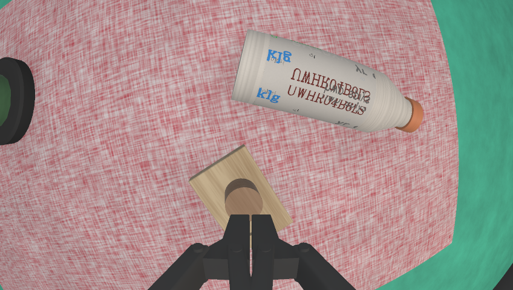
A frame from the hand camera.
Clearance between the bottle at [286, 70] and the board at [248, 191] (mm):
32
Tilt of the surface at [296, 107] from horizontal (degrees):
62
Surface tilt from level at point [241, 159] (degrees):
0
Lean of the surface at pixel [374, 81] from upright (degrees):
68
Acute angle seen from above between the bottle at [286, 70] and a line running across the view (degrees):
12
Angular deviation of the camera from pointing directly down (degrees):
10
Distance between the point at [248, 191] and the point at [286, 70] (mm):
81
